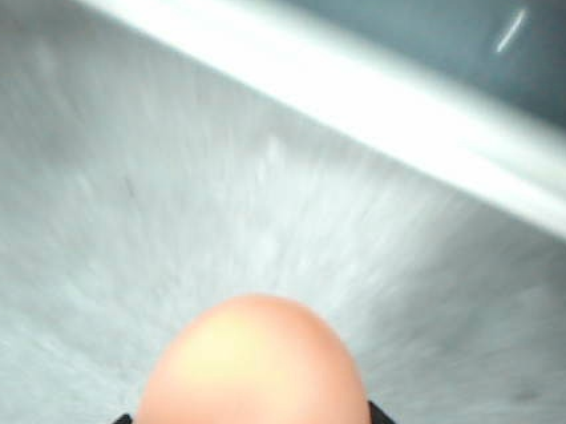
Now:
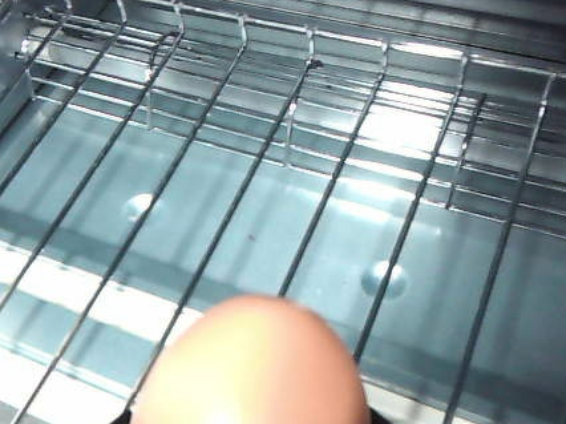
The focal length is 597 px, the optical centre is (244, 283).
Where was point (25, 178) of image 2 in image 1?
out of view
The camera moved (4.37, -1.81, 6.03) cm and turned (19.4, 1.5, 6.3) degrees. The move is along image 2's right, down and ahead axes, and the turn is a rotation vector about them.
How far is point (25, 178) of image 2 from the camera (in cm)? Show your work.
Match in image 1: out of view, so can't triangulate
Depth by eye ≈ 26.7 cm
